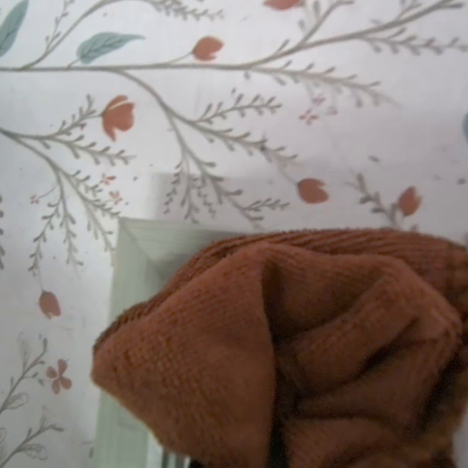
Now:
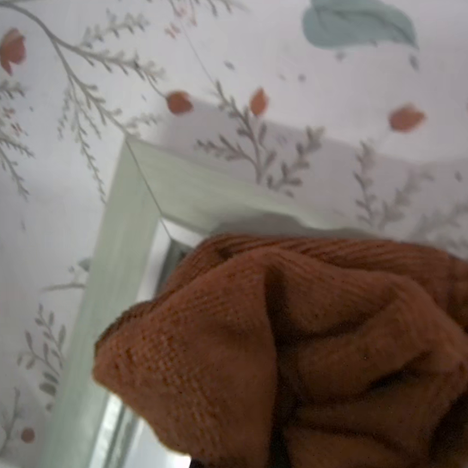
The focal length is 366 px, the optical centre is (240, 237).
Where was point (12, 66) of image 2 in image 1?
[116, 132]
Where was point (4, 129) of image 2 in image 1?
[101, 195]
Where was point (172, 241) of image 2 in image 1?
hidden
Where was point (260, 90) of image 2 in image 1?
[411, 189]
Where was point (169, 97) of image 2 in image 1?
[300, 184]
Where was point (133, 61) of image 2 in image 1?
[260, 143]
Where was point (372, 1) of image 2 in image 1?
out of view
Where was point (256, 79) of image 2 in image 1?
[406, 177]
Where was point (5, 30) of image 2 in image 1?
[112, 96]
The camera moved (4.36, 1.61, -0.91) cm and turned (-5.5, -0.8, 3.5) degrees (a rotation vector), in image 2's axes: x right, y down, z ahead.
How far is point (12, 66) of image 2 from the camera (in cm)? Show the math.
Match in image 1: (116, 132)
Lens distortion: small, but non-square pixels can throw off triangulation
Estimated depth ~ 14.8 cm
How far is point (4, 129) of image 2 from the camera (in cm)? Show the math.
Match in image 1: (101, 195)
Lens distortion: small, but non-square pixels can throw off triangulation
Estimated depth ~ 15.1 cm
